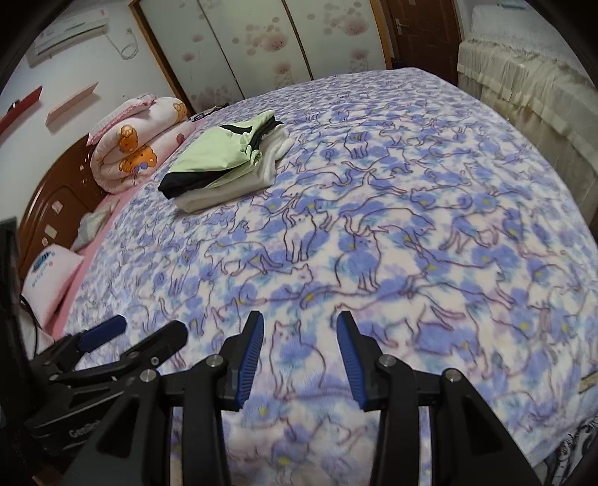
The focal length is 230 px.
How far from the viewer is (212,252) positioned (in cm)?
40.8

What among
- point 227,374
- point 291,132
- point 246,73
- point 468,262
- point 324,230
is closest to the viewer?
point 227,374

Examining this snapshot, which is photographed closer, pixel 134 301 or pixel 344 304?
pixel 344 304

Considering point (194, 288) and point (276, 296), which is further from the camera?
point (194, 288)

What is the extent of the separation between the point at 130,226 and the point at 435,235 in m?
0.851

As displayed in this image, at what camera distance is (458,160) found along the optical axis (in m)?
0.357

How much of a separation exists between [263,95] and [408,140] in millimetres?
1218

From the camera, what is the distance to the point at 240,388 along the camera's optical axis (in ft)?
0.244

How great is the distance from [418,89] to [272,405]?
3.533 ft

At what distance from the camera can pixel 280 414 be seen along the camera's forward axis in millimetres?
216

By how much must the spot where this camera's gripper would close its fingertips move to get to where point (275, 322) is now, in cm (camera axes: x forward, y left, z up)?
(16.0, 3.2, -4.7)

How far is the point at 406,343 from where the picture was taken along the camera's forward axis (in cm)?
22.2

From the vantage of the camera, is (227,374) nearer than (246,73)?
Yes

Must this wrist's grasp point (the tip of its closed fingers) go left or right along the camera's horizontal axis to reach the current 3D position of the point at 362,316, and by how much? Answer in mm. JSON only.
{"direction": "right", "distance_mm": 74}

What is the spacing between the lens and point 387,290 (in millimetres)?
271

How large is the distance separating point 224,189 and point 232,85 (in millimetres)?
2063

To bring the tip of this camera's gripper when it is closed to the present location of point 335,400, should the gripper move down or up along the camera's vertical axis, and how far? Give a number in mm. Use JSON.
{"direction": "down", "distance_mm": 118}

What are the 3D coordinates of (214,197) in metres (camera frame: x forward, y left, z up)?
(0.503, 0.202, 0.140)

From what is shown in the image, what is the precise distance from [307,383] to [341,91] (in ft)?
3.694

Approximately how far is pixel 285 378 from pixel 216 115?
1.604 metres

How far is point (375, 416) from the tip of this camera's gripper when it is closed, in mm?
163

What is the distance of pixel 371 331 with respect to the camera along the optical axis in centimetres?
24.5

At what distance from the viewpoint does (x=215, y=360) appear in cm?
8.3

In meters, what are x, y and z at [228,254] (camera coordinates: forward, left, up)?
(0.390, 0.125, 0.005)

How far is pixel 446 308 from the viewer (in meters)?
0.229

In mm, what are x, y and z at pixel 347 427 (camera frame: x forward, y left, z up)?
(189, -50, -180)

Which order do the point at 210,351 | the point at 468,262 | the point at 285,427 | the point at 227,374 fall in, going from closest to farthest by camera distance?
the point at 227,374
the point at 285,427
the point at 468,262
the point at 210,351
